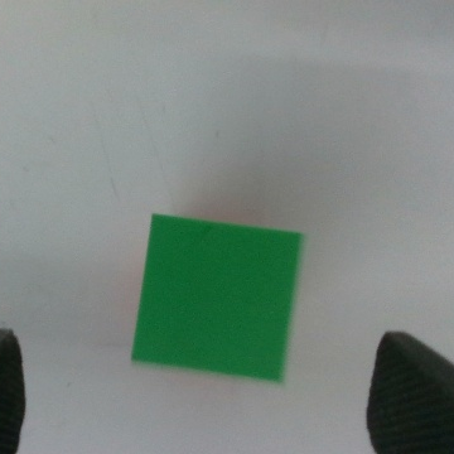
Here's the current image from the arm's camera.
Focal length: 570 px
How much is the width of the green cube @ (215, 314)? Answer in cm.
4.4 cm
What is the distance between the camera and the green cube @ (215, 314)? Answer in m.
0.169 m
